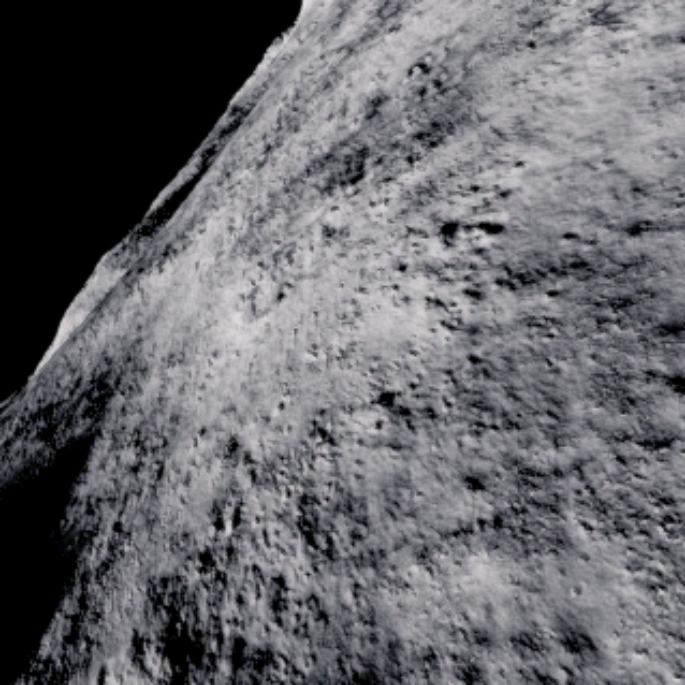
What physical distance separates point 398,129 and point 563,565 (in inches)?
892

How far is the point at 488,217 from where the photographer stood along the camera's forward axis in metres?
17.8

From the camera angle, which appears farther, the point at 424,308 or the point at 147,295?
the point at 147,295

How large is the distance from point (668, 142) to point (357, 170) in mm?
18102

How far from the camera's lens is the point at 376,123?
106 feet

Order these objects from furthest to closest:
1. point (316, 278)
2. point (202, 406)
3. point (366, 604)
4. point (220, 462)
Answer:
point (202, 406)
point (316, 278)
point (220, 462)
point (366, 604)

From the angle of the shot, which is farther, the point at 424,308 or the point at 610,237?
the point at 424,308

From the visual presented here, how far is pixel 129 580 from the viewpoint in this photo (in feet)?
76.1

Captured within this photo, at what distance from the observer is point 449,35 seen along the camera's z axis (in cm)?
3099

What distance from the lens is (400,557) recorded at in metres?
12.7

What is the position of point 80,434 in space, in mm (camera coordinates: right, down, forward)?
(-16858, 6213, 47629)

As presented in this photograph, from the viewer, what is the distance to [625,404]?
34.5 ft

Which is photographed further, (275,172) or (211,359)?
(275,172)

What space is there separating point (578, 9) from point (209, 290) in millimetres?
28489

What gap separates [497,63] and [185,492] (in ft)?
60.1

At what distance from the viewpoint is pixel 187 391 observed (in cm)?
3314

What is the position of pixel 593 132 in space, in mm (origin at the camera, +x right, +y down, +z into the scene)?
(6065, -5041, 16166)

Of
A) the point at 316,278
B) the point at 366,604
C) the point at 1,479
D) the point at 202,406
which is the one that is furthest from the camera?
the point at 1,479

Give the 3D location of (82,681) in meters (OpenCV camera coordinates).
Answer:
(-7.53, 10.03, 20.89)

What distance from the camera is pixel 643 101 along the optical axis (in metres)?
15.2

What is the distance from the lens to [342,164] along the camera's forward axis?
33.3 metres

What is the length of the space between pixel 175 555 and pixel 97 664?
3.70m

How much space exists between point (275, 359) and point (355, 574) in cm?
1221
